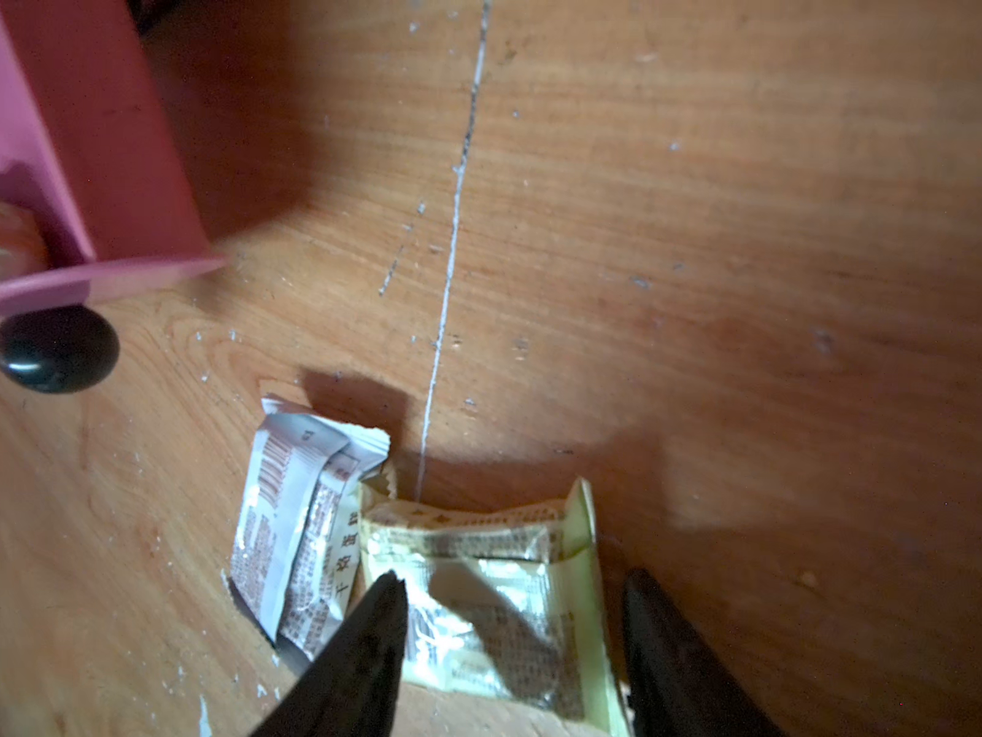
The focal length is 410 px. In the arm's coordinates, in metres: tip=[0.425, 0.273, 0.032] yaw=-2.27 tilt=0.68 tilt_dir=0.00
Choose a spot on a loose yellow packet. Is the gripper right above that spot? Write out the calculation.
Loose yellow packet: pixel (489, 612)
Spot straight below the gripper: (515, 595)
Gap right in the picture: about -0.004 m
Gap up in the picture: about -0.003 m
Picture right, in the arm's axes = (cos(yaw), sin(yaw)) = (cos(-2.27), sin(-2.27)) = (-0.644, -0.765)
Picture up, in the arm's axes = (-sin(yaw), cos(yaw)) = (0.765, -0.644)
Move = gap right * picture right + gap up * picture up = -0.004 * (-0.644, -0.765) + (-0.003) * (0.765, -0.644) = (0.000, 0.005) m
Target = tip + move = (0.425, 0.273) + (0.000, 0.005) = (0.425, 0.278) m
Length of the move = sqrt(0.000^2 + 0.005^2) = 0.005 m
Lined up (within 0.02 m)? 0.005 < 0.02, so yes
